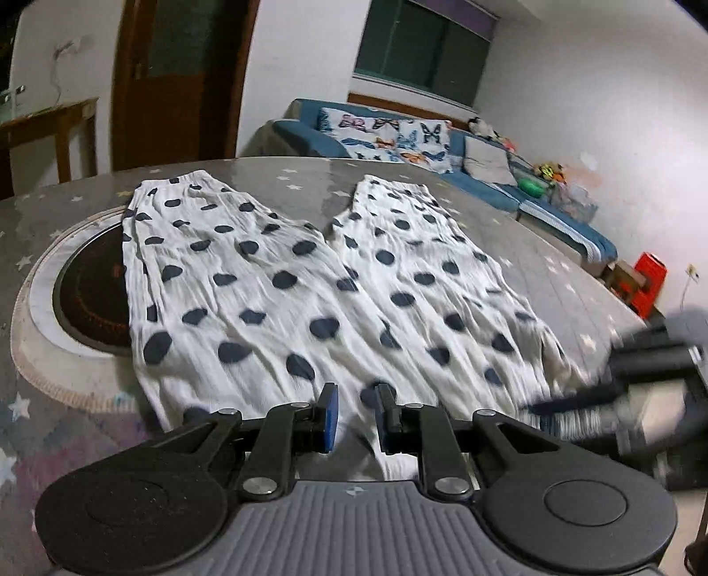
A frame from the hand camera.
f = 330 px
- shallower of the spot at [118, 432] and the spot at [493, 451]: The spot at [493, 451].
- camera range gap the spot at [513, 66] over the spot at [365, 296]: 228.6 cm.
- straight-line distance the spot at [513, 66] to the spot at [553, 344]: 389.2 cm.
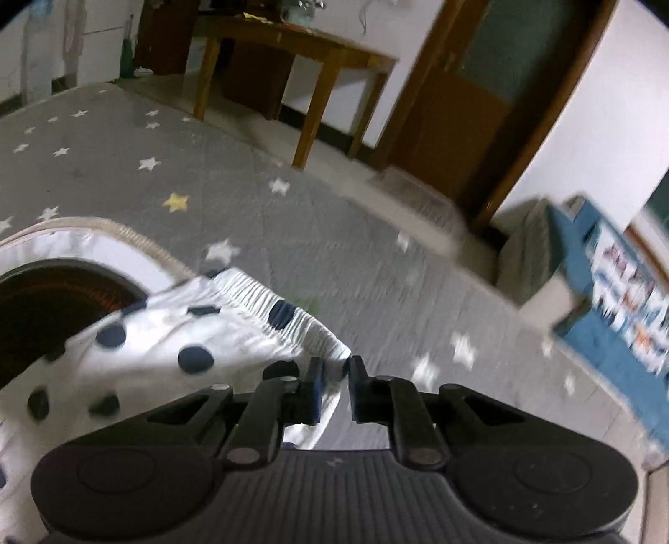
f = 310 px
- shallower of the spot at [347, 253] and the spot at [153, 384]: The spot at [153, 384].
- camera range gap the spot at [480, 270] over the spot at [78, 195]: 136.9 cm.
- straight-line distance the spot at [347, 253] to the spot at [153, 384]: 18.6 cm.
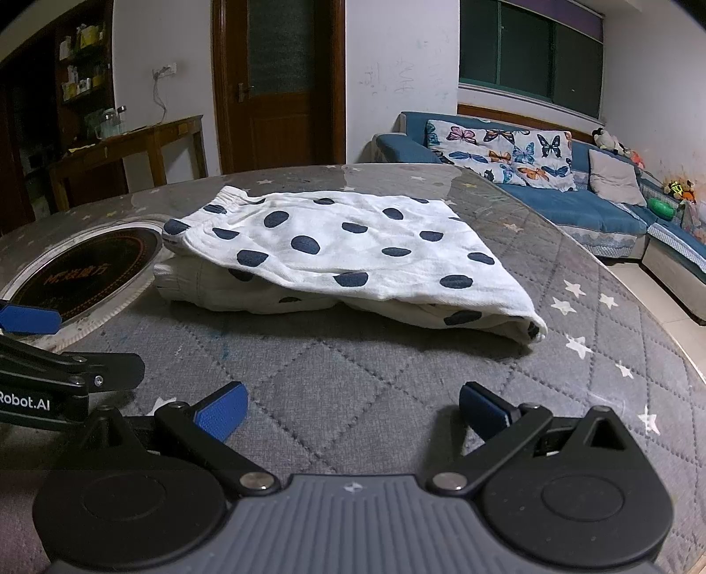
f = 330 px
- shallower of the spot at [536, 215] and the spot at [464, 141]: The spot at [536, 215].
- straight-line distance the spot at [536, 215] to the spot at [490, 404]: 36.3 cm.
